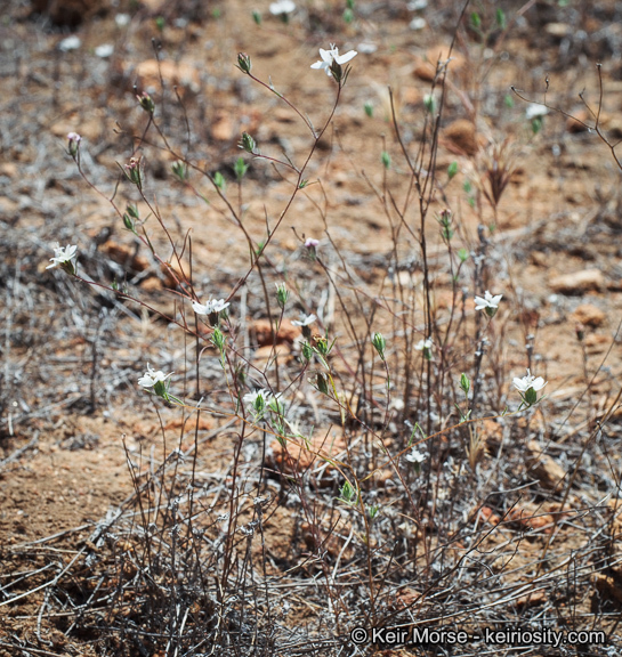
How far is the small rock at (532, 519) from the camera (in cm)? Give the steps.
Endpoints: (505, 514), (553, 526)
Actual span ≈ 16.4 cm
Span in pixels = √((553 - 505)² + (526 - 514)²) = 49 px
Focal length ≈ 650 px
Depth = focal length · actual span / span in pixels = 650 · 16.4 / 49 = 217.6 cm
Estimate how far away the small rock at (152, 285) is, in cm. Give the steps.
Endpoints: (139, 285), (163, 285)
Actual span ≈ 11.4 cm
Span in pixels = 163 - 139 = 24 px
Depth = focal length · actual span / span in pixels = 650 · 11.4 / 24 = 308.8 cm
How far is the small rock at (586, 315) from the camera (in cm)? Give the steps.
Endpoints: (575, 309), (603, 322)
Actual span ≈ 14.1 cm
Span in pixels = √((603 - 575)² + (322 - 309)²) = 31 px
Depth = focal length · actual span / span in pixels = 650 · 14.1 / 31 = 295.6 cm
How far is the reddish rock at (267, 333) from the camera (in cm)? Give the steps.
Endpoints: (249, 333), (300, 329)
Actual span ≈ 22.0 cm
Span in pixels = √((300 - 249)² + (333 - 329)²) = 51 px
Depth = focal length · actual span / span in pixels = 650 · 22.0 / 51 = 280.4 cm
